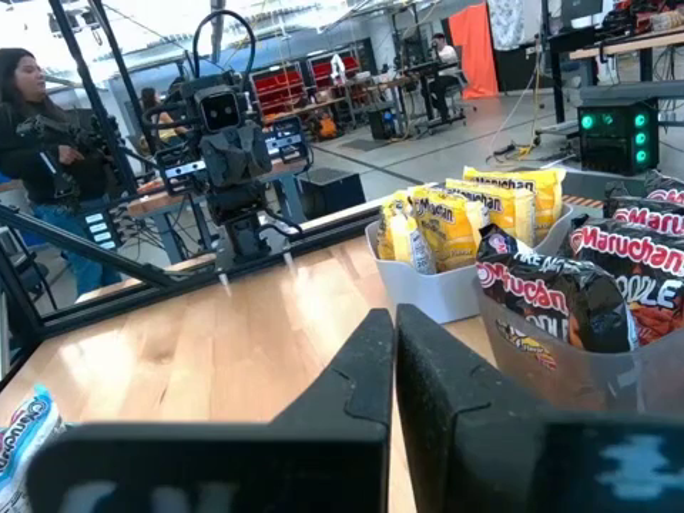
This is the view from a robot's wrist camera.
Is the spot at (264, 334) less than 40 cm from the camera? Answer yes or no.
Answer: no
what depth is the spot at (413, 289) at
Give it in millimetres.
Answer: 467 mm
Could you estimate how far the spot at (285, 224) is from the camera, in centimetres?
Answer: 85.6 cm
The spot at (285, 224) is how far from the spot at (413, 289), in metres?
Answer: 0.436 m
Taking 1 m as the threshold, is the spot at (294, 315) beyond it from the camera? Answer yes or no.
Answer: no
